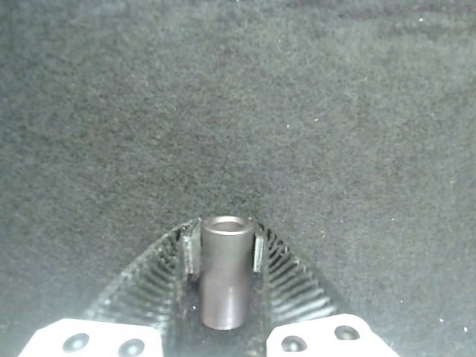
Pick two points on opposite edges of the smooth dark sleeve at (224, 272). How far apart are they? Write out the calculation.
Physical size ≈ 1.9 cm
Endpoints: (200, 272), (251, 273)
Size in the image = √((251 - 200)² + (273 - 272)²) = 51 px
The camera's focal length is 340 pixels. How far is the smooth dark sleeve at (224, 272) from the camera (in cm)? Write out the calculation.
Depth = focal length × physical size / size in the image = 340 × 1.9 / 51 = 12.7 cm
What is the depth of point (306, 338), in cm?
7.7
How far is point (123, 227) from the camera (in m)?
0.142
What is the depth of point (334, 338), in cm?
7.7
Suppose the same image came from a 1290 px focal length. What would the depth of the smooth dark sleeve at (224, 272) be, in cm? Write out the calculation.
Depth = focal length × physical size / size in the image = 1290 × 1.9 / 51 = 48.1 cm
